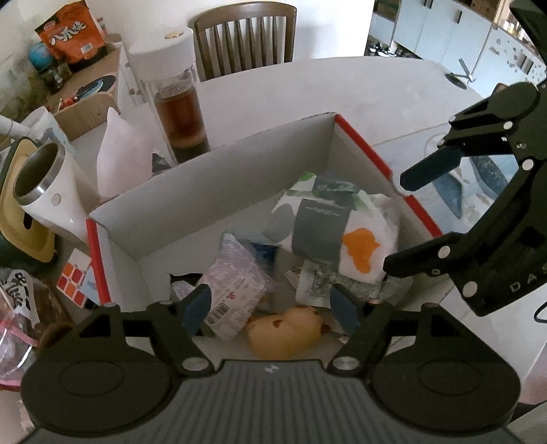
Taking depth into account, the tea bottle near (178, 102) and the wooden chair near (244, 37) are eighty-eight centimetres apart.
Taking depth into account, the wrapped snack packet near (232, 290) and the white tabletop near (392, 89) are fifty-seven centimetres apart.
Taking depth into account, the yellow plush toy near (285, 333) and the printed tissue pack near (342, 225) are eleven centimetres apart.
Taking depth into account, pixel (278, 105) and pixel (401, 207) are thirty-one centimetres apart.
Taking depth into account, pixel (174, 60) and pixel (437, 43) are two hundred fifty centimetres apart.
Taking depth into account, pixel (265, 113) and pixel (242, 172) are twenty centimetres apart.
